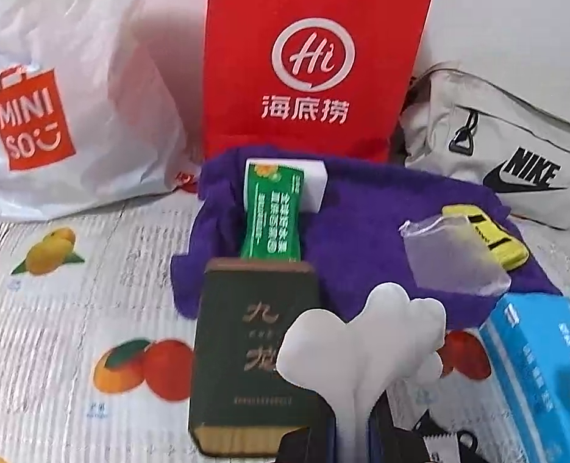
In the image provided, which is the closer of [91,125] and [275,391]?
[275,391]

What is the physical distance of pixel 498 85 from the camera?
41.3 cm

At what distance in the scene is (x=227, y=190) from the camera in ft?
1.187

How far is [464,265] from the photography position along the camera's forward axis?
325 mm

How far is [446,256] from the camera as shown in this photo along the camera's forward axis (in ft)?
1.114

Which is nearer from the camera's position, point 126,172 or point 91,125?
point 91,125

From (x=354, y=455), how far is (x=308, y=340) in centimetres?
3.9

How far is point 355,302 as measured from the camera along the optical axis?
11.16 inches

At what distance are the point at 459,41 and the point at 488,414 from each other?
521 mm

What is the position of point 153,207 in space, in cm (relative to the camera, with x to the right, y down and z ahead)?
(-14.4, -3.1, 39.5)

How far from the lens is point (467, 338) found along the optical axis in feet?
0.970

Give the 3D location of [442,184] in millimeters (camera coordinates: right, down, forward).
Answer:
(196, -65, 444)

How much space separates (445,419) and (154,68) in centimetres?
42.1

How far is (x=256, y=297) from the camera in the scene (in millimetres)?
232

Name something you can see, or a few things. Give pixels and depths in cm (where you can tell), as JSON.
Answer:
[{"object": "yellow toy car", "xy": [495, 235], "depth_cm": 37.3}, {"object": "white crinkled MINISO plastic bag", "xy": [63, 83], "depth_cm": 26.1}, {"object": "clear plastic wrapper", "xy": [452, 260]}, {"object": "white foam block", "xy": [312, 185], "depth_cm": 37.7}, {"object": "green printed sachet", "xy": [269, 222], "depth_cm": 33.9}, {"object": "purple fleece cloth", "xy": [355, 210], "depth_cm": 41.7}]

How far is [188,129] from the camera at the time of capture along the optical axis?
460mm

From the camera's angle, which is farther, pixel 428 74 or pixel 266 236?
pixel 428 74

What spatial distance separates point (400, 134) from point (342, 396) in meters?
0.470
